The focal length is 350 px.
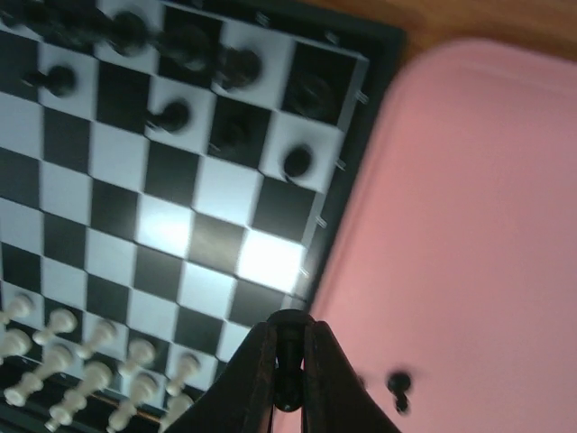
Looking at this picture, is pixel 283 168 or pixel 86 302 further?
pixel 86 302

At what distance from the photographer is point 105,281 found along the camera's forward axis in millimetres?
222

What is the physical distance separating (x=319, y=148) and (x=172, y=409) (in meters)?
0.202

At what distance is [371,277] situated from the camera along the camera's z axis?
0.660 ft

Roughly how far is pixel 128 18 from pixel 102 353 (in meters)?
0.212

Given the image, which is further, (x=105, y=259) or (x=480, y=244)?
(x=105, y=259)

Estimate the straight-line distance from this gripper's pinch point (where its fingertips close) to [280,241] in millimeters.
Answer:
97

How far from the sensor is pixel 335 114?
16.3 centimetres

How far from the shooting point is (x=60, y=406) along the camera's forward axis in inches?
8.75

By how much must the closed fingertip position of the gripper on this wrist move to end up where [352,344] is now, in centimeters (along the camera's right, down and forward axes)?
(3.8, 4.6, 12.4)

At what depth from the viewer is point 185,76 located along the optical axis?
169mm

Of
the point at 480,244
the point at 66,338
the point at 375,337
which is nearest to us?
the point at 480,244

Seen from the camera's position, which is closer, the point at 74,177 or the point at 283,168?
the point at 283,168

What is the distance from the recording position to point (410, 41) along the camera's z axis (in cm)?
16.1

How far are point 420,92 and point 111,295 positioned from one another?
215mm

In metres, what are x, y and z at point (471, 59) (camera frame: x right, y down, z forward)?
(0.079, -0.068, 0.152)

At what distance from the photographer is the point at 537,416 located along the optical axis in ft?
0.699

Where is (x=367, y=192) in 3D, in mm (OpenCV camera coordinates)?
(41, -12, 184)

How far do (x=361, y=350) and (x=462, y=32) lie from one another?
0.181 metres

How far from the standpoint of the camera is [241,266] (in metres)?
0.200

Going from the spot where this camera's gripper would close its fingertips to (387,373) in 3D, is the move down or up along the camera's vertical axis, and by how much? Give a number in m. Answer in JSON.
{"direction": "down", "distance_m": 0.066}

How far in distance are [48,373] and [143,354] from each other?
0.236 ft

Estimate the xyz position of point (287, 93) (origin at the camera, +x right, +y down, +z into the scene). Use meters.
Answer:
(-0.001, -0.057, 0.163)

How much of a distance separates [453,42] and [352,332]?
165 mm

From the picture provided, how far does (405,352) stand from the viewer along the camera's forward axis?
21.5 cm

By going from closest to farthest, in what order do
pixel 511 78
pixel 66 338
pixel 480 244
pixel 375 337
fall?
1. pixel 511 78
2. pixel 480 244
3. pixel 375 337
4. pixel 66 338

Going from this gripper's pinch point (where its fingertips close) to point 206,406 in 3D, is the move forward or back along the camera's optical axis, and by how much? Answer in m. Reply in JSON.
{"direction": "back", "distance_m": 0.043}
